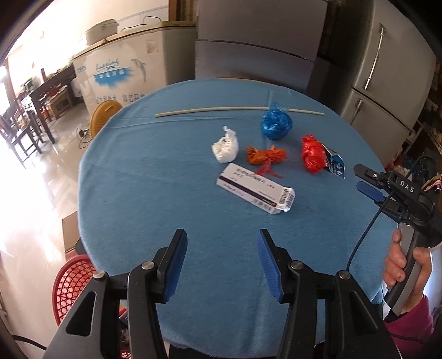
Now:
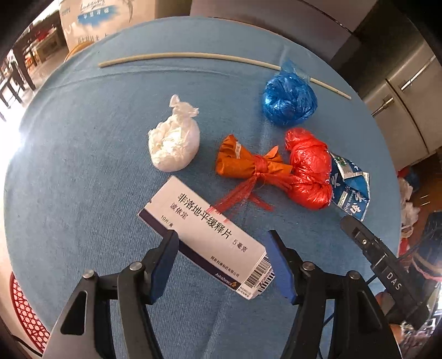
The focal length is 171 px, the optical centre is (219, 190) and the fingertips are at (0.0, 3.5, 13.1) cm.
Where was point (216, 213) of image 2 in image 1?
[256, 174]
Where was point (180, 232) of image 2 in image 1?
[241, 182]
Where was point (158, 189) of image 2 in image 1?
[223, 169]
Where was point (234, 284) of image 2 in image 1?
[273, 204]
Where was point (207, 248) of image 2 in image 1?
[255, 188]
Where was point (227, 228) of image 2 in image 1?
[262, 179]
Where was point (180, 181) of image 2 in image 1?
[233, 165]
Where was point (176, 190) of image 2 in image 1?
[232, 168]
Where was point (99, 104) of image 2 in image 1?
[167, 137]
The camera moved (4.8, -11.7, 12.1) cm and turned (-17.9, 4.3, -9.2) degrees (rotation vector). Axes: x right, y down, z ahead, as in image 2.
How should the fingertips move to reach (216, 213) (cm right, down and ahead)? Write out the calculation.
In image 1: (256, 174)
Lens distortion: small
Without the rotation = (256, 174) rotated by (17.9, -4.3, 9.2) degrees = (252, 123)
Parallax in y = 123 − 213 = -90 px
Pixels from centre = 123 − 190 = -67 px
Depth = (focal length × move down − pixels from centre × move ahead) ÷ parallax = (171 × (-11.7) − (-67) × 12.1) ÷ (-90) = (-2000.7 − (-810.7)) ÷ (-90) = -1190 ÷ (-90) = 13.2 cm
Right of the camera = (x − centre x) × depth ÷ focal length = (216 − 219) × 13.2 ÷ 171 = -0.2 cm
Down from the camera = (y − centre y) × depth ÷ focal length = (213 − 190) × 13.2 ÷ 171 = 1.8 cm
Offset = (right, down, depth) − fingertips = (-0.2, 1.8, 13.2) − (0.0, 3.5, 13.1) = (-0.2, -1.7, 0.1) cm
Between the fingers? maybe
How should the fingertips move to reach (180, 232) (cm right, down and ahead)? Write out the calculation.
In image 1: (241, 182)
Lens distortion: small
Without the rotation = (241, 182) rotated by (17.9, -4.3, 9.2) degrees = (235, 129)
Parallax in y = 129 − 232 = -103 px
Pixels from centre = 129 − 190 = -61 px
Depth = (focal length × move down − pixels from centre × move ahead) ÷ parallax = (171 × (-11.7) − (-61) × 12.1) ÷ (-103) = (-2000.7 − (-738.1)) ÷ (-103) = -1262.6 ÷ (-103) = 12.3 cm
Right of the camera ≈ -2.9 cm
Down from the camera ≈ 3.2 cm
Offset = (right, down, depth) − fingertips = (-2.9, 3.2, 12.3) − (0.0, 3.5, 13.1) = (-2.9, -0.3, -0.8) cm
Between the fingers? maybe
